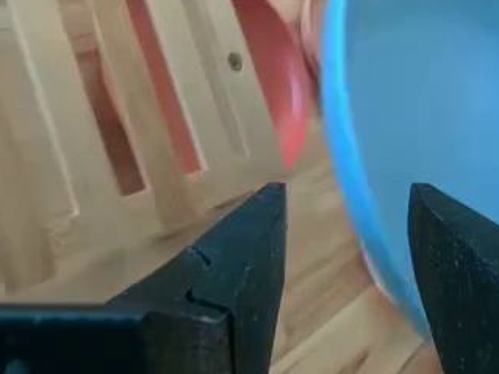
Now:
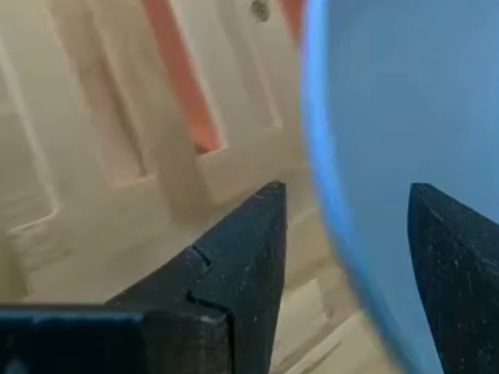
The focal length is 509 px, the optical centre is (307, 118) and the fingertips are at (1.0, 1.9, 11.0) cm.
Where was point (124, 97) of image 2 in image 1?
[127, 128]
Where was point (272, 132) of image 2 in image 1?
[243, 160]
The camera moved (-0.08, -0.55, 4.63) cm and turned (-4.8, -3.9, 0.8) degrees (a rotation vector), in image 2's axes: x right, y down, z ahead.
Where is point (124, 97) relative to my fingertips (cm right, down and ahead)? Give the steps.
In image 1: (127, 128)
Lens distortion: small
With the camera's turn undone = (127, 128) rotated by (4.8, 3.9, -0.8) degrees = (165, 88)
Shift in x = 165 - 124 = 41 px
Pixels from centre = 165 - 307 = -142 px
Depth = (focal length * move right - pixels from centre * move ahead) / shift = (509 * (-0.08) - (-142) * 4.63) / 41 = (-40.72 - (-657.46)) / 41 = 616.74 / 41 = 15.0 cm
Right of the camera = (x - centre x) * depth / focal length = (124 - 307) * 15.0 / 509 = -5.4 cm
Down from the camera = (y - centre y) * depth / focal length = (97 - 118) * 15.0 / 509 = -0.6 cm
From the fingertips = (right, down, depth) - fingertips = (-5.4, -0.6, 15.0) - (1.0, 1.9, 11.0) = (-6.4, -2.5, 4.0) cm
Is that point where the fingertips would close? no
